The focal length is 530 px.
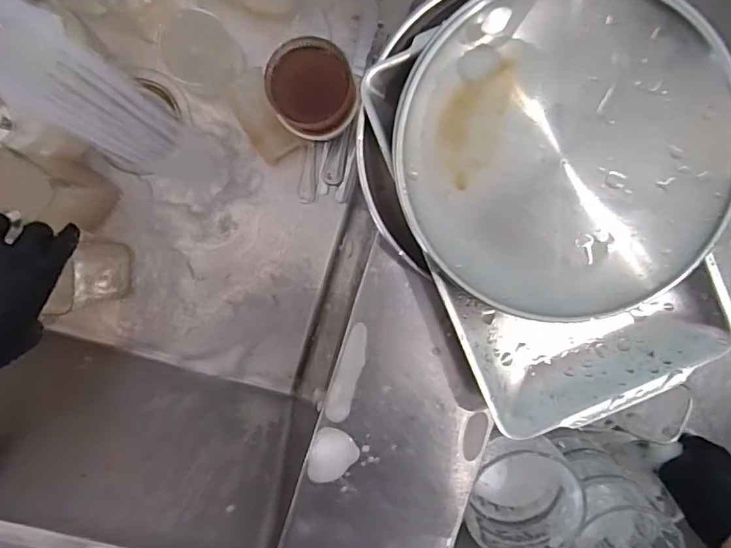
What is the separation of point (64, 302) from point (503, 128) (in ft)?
1.227

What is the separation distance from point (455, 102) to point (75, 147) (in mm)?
433

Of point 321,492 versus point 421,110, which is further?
point 321,492

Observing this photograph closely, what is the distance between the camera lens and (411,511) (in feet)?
1.036

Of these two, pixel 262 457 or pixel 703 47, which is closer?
pixel 703 47

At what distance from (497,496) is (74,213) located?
17.33 inches

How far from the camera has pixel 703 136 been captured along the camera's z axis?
0.259 m

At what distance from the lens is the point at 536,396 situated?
0.949 feet

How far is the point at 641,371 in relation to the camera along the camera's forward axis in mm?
285

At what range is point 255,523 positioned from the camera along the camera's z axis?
1.162 feet

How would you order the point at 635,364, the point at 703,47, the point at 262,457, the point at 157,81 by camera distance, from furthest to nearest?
the point at 157,81 → the point at 262,457 → the point at 635,364 → the point at 703,47

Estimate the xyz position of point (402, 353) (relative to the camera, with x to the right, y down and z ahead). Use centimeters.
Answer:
(2.1, 4.6, 30.6)

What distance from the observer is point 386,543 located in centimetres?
31.9

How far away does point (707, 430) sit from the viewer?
0.627 m

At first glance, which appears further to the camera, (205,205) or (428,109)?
(205,205)

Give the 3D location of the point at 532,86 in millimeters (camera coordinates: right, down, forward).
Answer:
(86, -97, 269)

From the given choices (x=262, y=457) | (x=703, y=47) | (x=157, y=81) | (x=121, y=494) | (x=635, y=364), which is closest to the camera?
(x=703, y=47)

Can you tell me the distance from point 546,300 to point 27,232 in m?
0.378

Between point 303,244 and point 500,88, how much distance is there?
1.134 feet

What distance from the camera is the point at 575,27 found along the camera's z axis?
26.3 centimetres

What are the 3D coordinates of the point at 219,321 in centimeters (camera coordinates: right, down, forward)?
(-16.1, 5.2, 58.2)

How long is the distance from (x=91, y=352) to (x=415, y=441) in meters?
0.398

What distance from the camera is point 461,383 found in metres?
0.306
